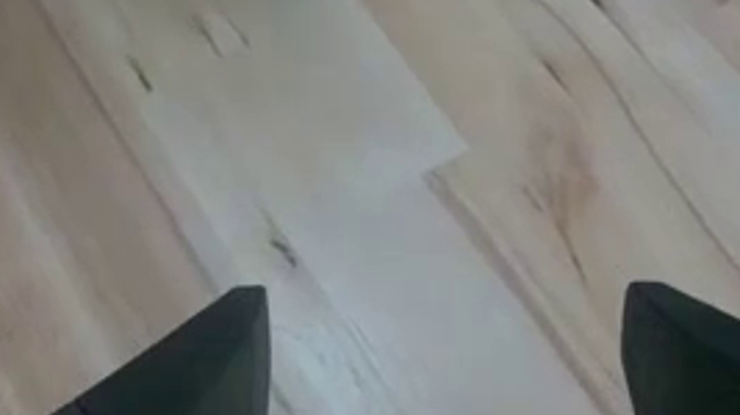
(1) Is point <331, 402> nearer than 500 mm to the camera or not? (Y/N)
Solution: Y
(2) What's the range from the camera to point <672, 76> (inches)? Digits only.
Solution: 12.9
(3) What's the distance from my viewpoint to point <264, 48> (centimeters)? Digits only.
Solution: 30.6
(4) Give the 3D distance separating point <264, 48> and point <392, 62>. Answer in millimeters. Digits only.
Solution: 44
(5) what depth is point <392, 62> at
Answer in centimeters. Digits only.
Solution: 31.1
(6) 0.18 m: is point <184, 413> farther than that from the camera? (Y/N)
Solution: N
